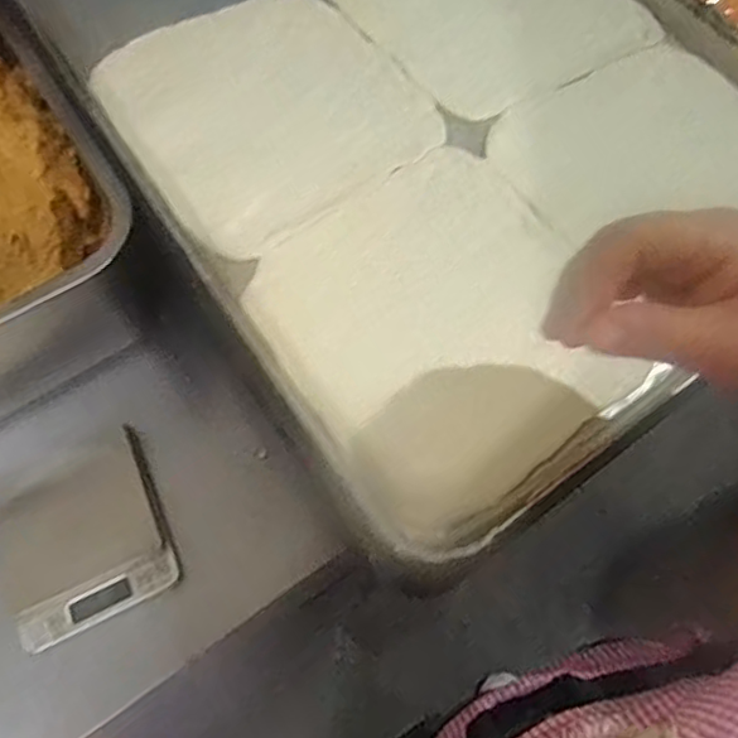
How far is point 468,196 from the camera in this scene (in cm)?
44.5

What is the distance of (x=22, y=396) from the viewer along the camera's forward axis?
1.816 ft

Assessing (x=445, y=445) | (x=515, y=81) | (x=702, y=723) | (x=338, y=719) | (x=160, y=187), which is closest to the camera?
(x=702, y=723)

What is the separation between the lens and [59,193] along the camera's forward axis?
494 millimetres

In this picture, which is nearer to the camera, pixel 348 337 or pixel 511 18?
pixel 348 337

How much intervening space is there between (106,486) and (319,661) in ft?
2.768

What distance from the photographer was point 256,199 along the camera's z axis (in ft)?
1.456

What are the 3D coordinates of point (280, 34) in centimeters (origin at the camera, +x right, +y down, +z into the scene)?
(-6.3, -23.9, 49.3)

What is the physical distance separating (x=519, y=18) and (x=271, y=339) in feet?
1.039

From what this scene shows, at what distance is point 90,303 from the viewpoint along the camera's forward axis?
533 millimetres

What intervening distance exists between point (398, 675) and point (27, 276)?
104.1 centimetres

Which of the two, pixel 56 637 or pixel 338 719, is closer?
pixel 56 637

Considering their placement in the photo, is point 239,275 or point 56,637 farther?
point 56,637

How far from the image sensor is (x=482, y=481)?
380mm

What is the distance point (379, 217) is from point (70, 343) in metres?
0.260

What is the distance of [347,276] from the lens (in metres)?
0.426

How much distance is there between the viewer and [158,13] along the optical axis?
505 mm

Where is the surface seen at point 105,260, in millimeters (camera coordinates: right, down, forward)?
(-168, -71, 465)

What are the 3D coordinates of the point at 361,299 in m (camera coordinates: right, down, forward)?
(-0.004, -0.041, 0.419)

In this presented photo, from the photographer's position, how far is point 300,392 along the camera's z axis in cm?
39.0

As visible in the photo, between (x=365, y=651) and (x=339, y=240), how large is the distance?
40.31 inches

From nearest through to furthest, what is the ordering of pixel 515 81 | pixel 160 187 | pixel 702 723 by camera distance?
pixel 702 723 < pixel 160 187 < pixel 515 81

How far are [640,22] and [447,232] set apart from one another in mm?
232
